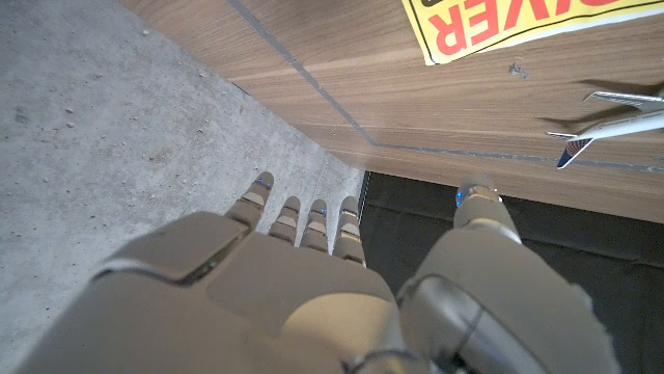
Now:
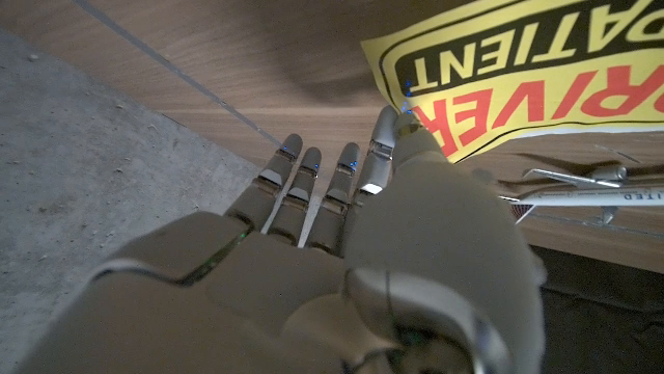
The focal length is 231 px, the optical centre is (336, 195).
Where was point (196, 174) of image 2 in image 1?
[256, 138]
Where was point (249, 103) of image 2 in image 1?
[318, 58]
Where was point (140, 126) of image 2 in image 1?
[216, 92]
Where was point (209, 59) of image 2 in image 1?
[295, 13]
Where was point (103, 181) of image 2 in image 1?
[190, 138]
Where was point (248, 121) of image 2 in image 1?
[311, 79]
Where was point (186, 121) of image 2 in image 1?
[252, 87]
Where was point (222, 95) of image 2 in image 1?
[296, 51]
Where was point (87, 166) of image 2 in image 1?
[179, 125]
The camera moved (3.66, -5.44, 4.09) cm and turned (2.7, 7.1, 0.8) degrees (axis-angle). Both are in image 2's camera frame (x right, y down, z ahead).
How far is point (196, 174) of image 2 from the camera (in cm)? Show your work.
In image 1: (256, 138)
Lens distortion: small
Corrected for the turn = (256, 138) rotated by (-2.7, -7.1, -0.8) degrees = (223, 148)
Parallax in x = 223 − 196 = 27 px
Pixels from centre = 223 − 336 = -113 px
Depth = (focal length × move right − pixels from centre × move ahead) / parallax = (231 × 3.66 − (-113) × 4.09) / 27 = (845.46 − (-462.17)) / 27 = 1307.63 / 27 = 48.4 cm
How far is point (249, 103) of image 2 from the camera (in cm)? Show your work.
In image 1: (318, 58)
Lens distortion: small, but non-square pixels can throw off triangulation
Estimated depth ≈ 26.5 cm
